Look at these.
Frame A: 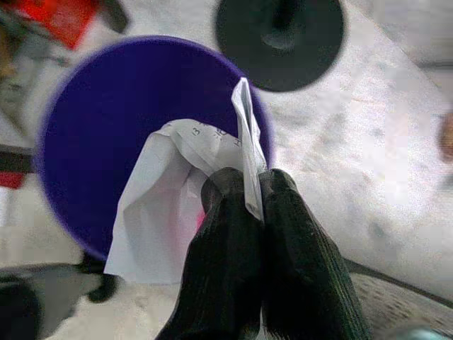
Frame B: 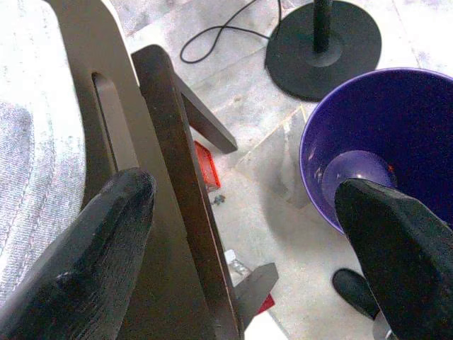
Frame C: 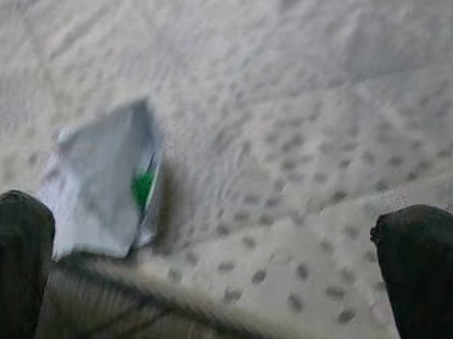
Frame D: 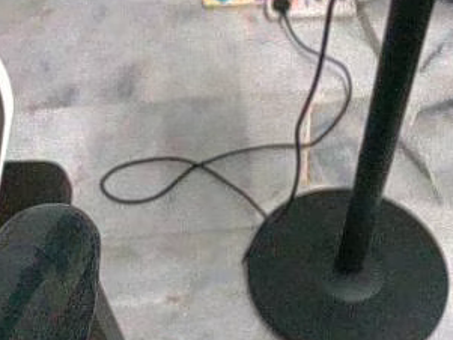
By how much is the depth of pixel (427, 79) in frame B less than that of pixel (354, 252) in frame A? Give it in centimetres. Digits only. 22.5
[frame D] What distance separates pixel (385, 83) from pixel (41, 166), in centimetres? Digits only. 33.6
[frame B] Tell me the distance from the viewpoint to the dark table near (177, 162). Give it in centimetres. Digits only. 34.1
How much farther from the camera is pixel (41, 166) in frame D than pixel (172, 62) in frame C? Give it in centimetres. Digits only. 9.4
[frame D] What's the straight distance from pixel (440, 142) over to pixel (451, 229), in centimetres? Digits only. 17.9
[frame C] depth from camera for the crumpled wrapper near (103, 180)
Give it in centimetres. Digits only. 24.8
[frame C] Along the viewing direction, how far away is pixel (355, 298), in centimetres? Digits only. 23.3
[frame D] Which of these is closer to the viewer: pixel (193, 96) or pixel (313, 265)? pixel (313, 265)
